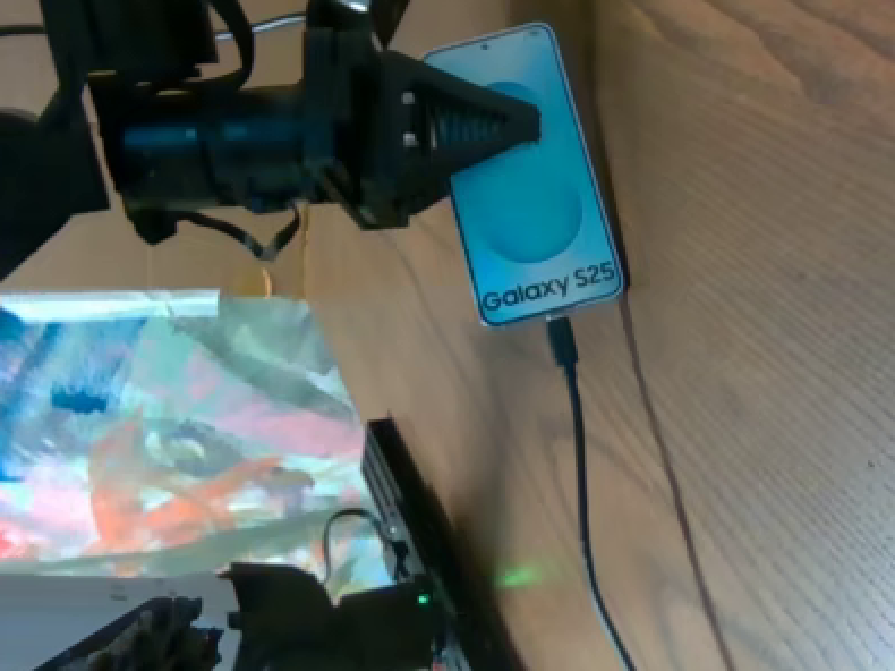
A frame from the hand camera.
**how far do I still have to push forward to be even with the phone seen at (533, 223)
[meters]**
Roughly 0.271 m.

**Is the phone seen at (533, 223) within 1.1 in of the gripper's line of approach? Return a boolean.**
True

